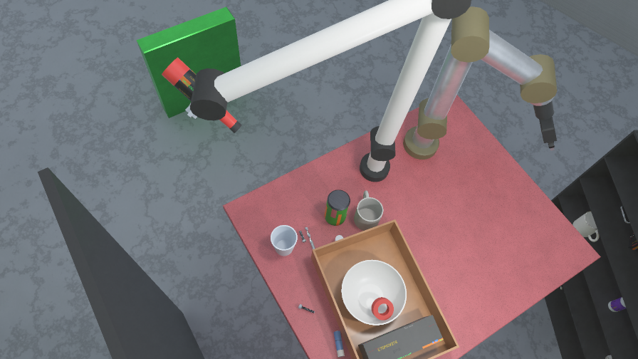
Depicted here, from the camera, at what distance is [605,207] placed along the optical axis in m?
1.908

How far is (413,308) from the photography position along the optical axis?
1.339 m

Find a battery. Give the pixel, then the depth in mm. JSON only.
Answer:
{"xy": [339, 343], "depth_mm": 1269}

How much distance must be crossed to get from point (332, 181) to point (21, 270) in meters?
1.606

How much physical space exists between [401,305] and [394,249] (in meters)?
0.184

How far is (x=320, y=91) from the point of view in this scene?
2.746 meters

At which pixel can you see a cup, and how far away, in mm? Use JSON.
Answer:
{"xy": [283, 239], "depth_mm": 1409}

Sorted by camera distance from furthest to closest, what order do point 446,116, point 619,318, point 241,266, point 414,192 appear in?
point 241,266
point 619,318
point 414,192
point 446,116

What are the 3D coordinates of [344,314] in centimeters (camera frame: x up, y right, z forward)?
(-37.5, 7.0, 132.0)

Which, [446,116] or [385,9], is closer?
[385,9]

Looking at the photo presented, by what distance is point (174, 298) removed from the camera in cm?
215.9

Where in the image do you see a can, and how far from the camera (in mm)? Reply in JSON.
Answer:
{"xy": [337, 207], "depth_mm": 1337}

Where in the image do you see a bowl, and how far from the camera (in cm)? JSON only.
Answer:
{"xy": [372, 287], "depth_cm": 135.6}

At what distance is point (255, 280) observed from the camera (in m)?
2.220

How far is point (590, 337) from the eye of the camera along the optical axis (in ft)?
6.600

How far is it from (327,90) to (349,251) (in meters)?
1.533

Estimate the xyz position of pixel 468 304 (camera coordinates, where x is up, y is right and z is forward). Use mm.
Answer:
(-357, 428, 1358)

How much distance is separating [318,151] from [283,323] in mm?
918

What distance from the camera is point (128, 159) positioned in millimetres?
2470

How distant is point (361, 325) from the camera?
1309 millimetres

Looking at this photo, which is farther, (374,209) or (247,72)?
(374,209)
